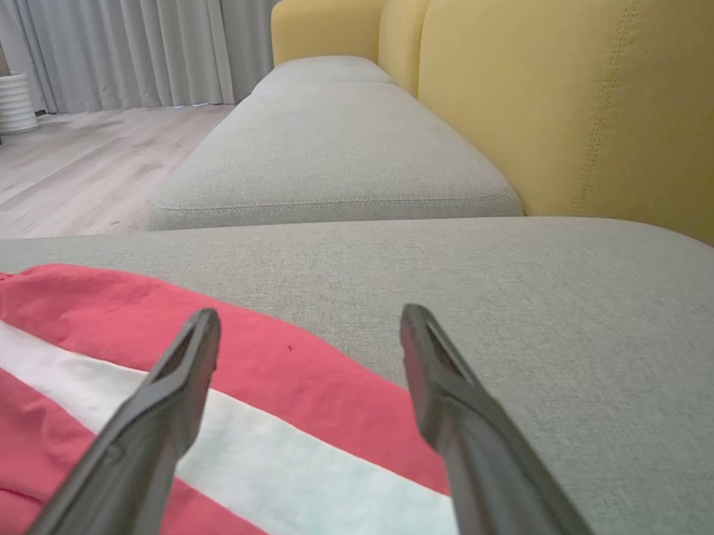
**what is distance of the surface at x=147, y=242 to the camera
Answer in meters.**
0.404 metres

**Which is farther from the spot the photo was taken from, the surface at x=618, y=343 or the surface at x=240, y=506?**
the surface at x=618, y=343

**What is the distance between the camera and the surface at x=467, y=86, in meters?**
0.998 metres

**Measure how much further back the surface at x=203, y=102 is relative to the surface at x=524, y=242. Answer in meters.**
3.077 metres

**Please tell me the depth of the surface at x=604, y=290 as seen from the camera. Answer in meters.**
0.338 metres

